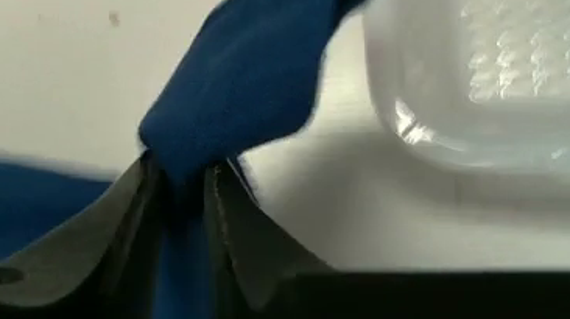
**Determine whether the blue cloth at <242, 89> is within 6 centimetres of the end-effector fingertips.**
yes

